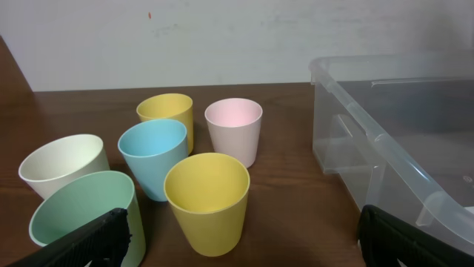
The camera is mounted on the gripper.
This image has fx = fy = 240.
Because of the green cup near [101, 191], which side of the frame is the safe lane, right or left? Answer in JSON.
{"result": "right"}
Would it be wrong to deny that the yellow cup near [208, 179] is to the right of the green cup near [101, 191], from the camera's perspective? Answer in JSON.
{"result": "yes"}
